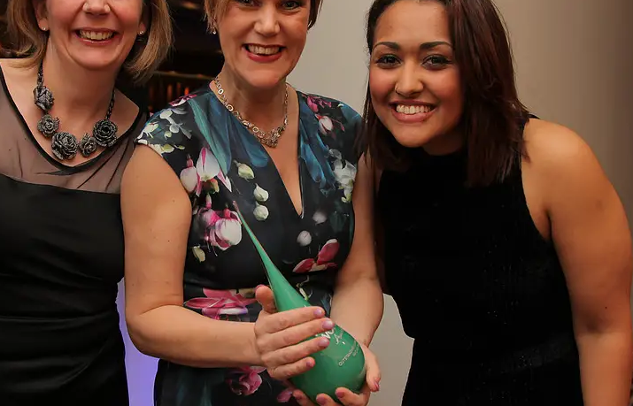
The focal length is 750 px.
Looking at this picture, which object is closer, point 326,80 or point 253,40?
point 253,40

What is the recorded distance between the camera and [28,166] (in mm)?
1294

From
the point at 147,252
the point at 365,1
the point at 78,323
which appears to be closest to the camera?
the point at 147,252

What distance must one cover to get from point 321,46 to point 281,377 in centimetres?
149

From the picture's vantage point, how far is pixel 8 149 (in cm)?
129

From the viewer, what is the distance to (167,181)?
112cm

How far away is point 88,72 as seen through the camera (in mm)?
1324

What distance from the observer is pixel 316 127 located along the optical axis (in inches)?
52.8

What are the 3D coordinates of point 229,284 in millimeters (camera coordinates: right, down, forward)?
(-138, 129, 1181)

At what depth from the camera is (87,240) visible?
1.29 m

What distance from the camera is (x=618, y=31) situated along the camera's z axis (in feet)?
13.6

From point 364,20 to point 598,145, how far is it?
2233 mm

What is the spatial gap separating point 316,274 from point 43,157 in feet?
1.72

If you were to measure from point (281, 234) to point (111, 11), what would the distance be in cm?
50

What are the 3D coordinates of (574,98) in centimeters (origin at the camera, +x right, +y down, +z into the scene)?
(113, -46, 340)

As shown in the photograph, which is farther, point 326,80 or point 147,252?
point 326,80

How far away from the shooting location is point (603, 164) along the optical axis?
4066mm

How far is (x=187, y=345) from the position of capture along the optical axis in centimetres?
110

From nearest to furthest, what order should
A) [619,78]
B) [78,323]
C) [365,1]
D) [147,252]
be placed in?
[147,252]
[78,323]
[365,1]
[619,78]

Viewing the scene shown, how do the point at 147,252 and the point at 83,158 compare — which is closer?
the point at 147,252

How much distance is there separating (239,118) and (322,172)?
17 centimetres

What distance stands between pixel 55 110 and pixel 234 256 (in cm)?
47

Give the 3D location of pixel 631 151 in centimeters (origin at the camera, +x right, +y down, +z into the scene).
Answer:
(196, -32, 486)
